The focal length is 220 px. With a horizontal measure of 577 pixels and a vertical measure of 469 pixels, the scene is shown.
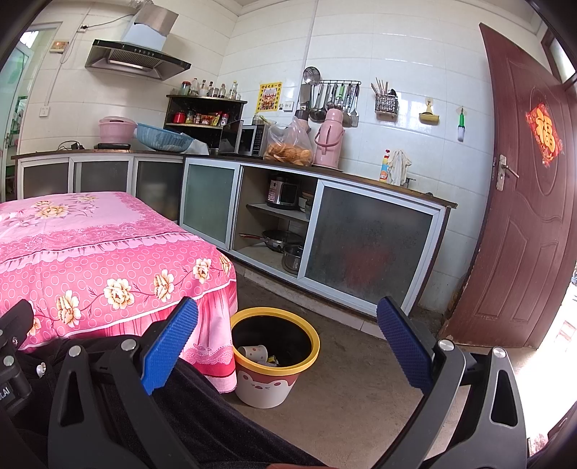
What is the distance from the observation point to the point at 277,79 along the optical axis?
167.6cm

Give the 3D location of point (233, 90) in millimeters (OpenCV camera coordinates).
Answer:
(-568, -1492, 1895)

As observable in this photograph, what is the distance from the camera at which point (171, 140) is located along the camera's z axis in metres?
1.358

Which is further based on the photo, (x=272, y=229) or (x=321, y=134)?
(x=272, y=229)

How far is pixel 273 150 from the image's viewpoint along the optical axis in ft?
3.805

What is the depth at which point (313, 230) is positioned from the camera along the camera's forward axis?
1.120m

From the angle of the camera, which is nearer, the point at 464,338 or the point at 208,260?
the point at 208,260

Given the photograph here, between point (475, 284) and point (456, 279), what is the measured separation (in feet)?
1.285

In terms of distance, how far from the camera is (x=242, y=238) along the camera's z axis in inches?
58.95

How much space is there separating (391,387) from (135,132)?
7.639 ft

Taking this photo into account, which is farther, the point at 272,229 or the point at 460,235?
the point at 272,229

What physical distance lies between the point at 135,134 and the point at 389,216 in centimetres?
191.2

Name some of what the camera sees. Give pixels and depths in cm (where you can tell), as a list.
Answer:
- paper cup (254, 353): 64.5 cm
- brown door (523, 202)

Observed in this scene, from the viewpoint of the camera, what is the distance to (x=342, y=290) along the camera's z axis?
1.089 meters

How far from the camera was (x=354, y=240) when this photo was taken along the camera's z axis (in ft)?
3.338

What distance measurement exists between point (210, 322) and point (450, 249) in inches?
58.65

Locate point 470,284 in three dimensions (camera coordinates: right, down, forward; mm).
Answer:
(956, 264, 856)

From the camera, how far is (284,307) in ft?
3.897
